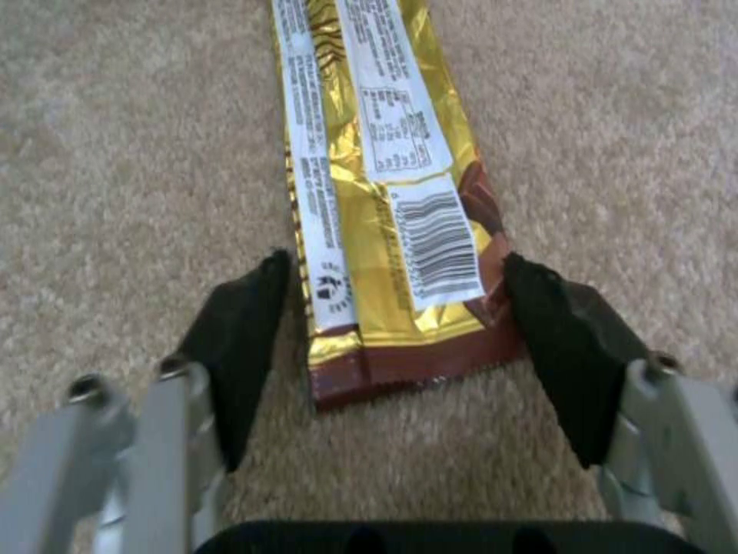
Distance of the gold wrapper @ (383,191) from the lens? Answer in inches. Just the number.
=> 5.3
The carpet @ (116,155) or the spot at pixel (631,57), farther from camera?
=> spot at pixel (631,57)
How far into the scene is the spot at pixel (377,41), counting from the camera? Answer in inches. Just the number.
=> 6.6
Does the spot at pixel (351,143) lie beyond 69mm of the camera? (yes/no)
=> yes
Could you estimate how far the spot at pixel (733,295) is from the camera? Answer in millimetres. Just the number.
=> 133
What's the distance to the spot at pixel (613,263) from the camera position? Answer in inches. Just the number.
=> 5.3
